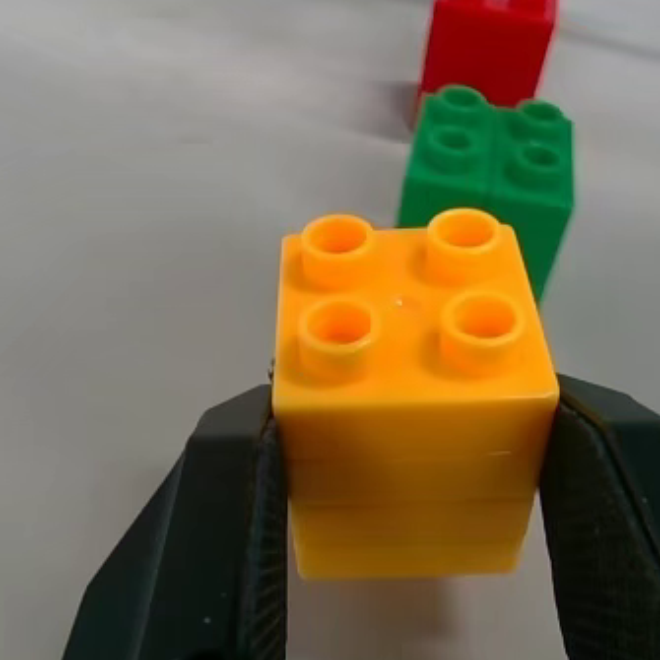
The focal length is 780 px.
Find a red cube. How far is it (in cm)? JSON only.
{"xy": [493, 14], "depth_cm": 19.0}
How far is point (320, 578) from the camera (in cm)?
11.5
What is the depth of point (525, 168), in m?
0.14
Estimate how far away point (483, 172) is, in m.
0.15
